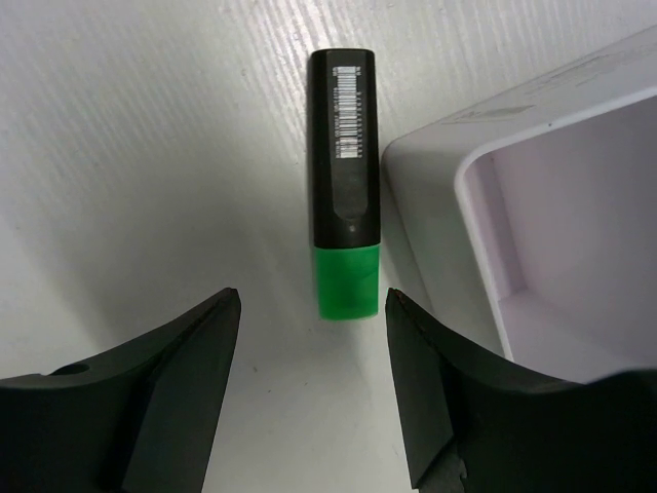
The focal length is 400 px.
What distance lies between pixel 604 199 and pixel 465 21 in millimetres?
87

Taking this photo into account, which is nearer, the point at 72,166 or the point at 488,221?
the point at 72,166

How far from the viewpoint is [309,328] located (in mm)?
184

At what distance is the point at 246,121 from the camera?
15.3cm

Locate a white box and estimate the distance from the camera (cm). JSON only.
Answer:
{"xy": [431, 205], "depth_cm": 12.6}

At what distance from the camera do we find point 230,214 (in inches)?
6.41

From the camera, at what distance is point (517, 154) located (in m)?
0.162

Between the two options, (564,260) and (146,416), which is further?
(564,260)

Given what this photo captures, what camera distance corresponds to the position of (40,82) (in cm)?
13.8

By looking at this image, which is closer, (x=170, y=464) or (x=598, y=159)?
(x=170, y=464)

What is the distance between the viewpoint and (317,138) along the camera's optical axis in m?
0.151

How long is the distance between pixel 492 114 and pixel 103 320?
16.9 centimetres

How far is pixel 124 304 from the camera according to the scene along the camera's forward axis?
16.6 cm

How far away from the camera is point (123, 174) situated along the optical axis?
15.1 cm

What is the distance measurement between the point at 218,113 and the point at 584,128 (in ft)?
0.449

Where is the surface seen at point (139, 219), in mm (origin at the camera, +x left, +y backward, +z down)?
(74, -157, -13)

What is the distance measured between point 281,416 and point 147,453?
0.128 metres

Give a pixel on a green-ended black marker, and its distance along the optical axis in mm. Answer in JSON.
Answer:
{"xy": [346, 194], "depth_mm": 154}

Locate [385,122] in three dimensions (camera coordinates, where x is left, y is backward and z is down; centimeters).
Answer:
(-2.3, -16.3, -5.3)
